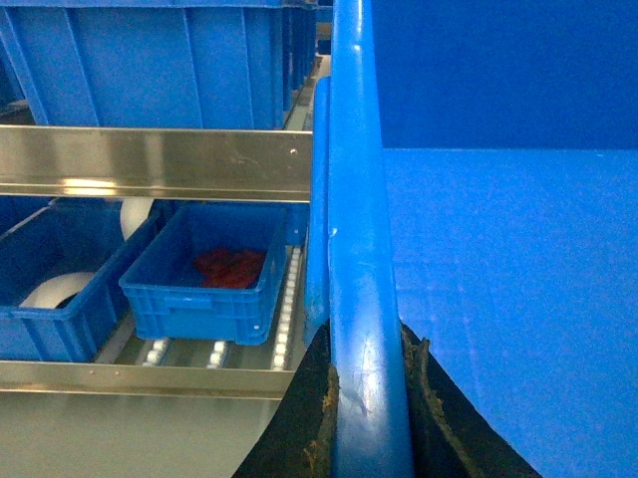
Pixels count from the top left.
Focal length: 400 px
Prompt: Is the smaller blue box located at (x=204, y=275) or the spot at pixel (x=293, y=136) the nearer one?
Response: spot at pixel (x=293, y=136)

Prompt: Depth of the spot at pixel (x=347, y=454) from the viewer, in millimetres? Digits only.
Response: 70

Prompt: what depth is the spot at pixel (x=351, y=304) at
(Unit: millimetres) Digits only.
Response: 87

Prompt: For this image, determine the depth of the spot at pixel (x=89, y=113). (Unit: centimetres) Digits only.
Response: 52.1

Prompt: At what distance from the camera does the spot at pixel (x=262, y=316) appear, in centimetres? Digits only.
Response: 92.7

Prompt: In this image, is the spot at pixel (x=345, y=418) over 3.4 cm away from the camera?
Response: yes

